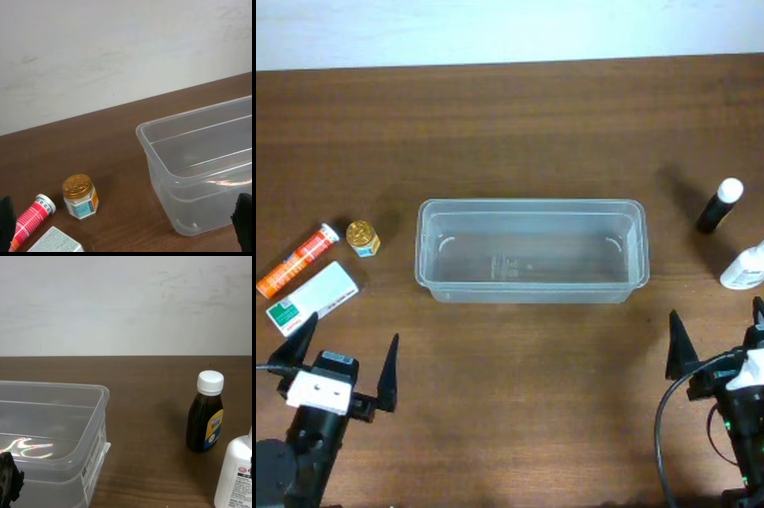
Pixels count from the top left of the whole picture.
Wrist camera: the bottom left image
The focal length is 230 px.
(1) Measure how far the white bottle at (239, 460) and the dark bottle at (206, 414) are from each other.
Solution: Roughly 9.6 cm.
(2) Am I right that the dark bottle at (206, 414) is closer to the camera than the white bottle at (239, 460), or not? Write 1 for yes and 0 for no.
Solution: 0
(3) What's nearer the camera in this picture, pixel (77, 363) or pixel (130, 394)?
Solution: Pixel (130, 394).
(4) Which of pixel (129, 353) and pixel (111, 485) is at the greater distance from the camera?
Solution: Pixel (129, 353).
